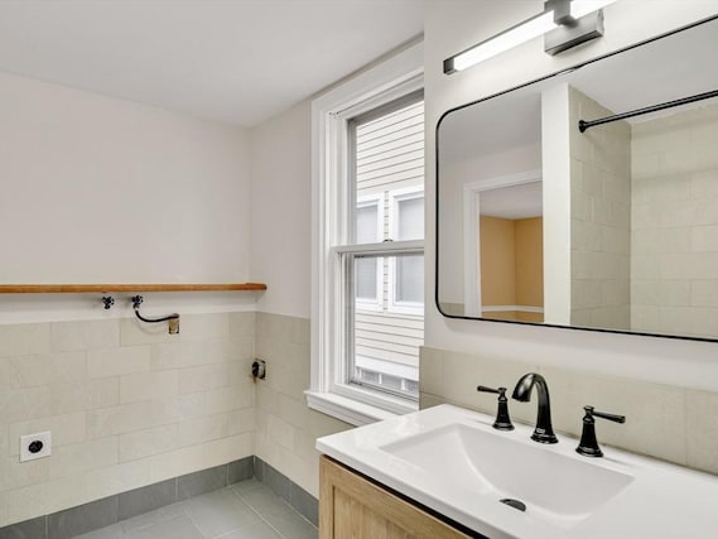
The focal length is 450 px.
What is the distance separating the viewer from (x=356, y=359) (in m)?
2.40

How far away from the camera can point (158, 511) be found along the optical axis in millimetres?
2426

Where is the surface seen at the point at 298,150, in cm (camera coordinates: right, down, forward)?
(-35, -69, 257)

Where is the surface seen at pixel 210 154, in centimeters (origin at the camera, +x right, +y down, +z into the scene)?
(-95, -73, 280)

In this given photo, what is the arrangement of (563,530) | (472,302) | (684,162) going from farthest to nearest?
(472,302) > (684,162) > (563,530)

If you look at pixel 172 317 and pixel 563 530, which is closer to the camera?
pixel 563 530

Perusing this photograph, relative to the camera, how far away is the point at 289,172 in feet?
8.65

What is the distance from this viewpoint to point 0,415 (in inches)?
80.4

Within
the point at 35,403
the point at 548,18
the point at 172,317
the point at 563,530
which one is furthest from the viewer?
the point at 172,317

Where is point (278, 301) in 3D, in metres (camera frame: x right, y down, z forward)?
(-0.50, 0.19, 2.72)

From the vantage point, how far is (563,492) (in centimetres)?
111

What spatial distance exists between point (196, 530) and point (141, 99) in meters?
2.33

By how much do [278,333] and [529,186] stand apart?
5.87ft

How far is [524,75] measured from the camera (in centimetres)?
138

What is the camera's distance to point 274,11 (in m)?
1.69

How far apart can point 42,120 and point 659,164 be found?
104 inches

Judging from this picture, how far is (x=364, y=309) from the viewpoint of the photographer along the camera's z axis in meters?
2.36

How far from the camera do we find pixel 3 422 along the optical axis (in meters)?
2.05

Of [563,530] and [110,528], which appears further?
[110,528]

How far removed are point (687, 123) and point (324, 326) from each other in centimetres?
174

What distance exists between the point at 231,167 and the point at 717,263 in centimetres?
257

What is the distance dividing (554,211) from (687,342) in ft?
1.50
